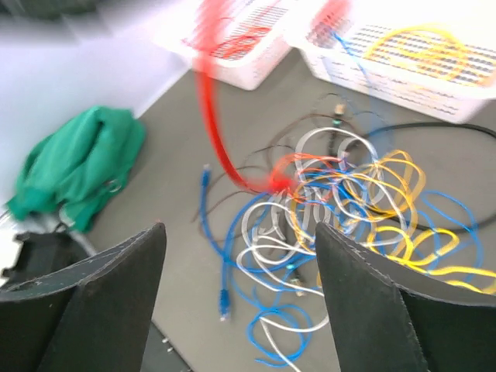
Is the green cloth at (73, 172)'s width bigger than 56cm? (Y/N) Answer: N
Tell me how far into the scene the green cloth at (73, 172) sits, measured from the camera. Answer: 53.7cm from the camera.
